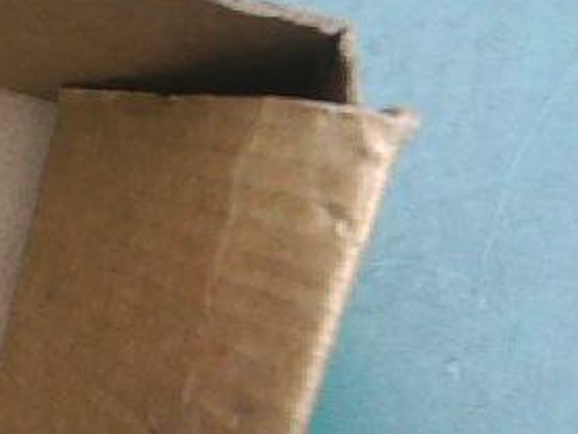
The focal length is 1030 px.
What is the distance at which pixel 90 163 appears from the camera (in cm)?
19.6

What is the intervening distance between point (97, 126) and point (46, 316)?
1.52 inches

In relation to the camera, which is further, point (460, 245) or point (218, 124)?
point (460, 245)

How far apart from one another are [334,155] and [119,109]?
71 mm

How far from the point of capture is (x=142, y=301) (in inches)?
6.38

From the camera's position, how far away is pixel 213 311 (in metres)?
0.143

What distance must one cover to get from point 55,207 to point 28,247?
0.017 m

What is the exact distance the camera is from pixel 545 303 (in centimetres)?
23.6

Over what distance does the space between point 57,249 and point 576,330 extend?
0.384 ft

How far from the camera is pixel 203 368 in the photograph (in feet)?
0.465

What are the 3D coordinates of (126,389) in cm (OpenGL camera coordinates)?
(-2.6, -2.7, -16.0)

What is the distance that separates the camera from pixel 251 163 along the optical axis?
142 millimetres

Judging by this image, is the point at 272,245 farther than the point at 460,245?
No

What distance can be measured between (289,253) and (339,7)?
114mm

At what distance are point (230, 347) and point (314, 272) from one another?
19 millimetres

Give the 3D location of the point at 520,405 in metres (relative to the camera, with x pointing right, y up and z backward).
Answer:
(0.052, -0.043, -0.235)

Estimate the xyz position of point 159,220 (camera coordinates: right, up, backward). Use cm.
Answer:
(-2.1, 0.0, -16.3)

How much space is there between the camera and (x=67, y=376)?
0.183 metres

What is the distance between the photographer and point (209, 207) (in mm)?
150

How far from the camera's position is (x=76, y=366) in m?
0.180
